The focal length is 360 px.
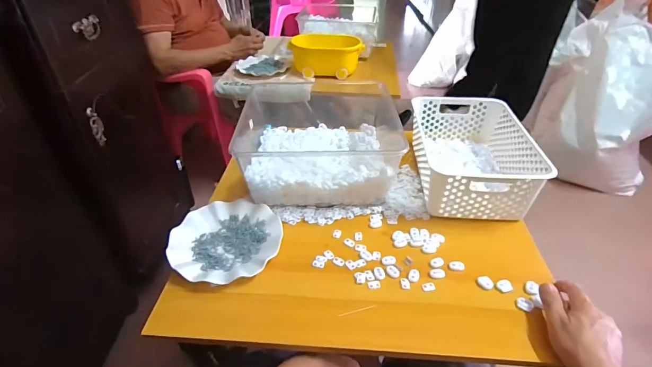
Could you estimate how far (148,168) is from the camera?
1.059m

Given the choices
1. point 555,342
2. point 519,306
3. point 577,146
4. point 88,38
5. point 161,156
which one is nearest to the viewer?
point 555,342

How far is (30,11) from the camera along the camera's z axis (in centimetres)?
64.8

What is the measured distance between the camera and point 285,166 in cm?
70.5

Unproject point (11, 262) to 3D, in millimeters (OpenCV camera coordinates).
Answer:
(-597, 149, 684)

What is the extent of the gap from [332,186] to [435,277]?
9.18 inches

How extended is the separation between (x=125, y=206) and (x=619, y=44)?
1854 millimetres

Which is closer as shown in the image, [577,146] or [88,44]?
[88,44]

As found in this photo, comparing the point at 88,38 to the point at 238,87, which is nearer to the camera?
the point at 88,38

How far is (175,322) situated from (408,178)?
1.646 feet

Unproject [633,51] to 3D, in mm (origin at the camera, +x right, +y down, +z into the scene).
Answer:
(1193, -513, 1399)

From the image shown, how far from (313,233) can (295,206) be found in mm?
74

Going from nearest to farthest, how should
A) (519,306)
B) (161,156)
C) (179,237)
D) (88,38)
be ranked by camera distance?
(519,306) → (179,237) → (88,38) → (161,156)

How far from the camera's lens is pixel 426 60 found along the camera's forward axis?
7.821 feet

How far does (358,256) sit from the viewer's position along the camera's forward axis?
1.949 ft

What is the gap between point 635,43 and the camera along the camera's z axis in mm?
1401

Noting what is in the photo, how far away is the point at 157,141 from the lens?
112.1cm

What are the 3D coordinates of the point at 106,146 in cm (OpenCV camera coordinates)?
(-52.3, -8.8, 86.1)

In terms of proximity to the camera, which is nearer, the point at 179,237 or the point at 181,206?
the point at 179,237

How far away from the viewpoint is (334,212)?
2.214 feet

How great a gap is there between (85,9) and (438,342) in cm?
94.8

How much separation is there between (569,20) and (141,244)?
7.824 ft

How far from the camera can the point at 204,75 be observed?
4.220 ft
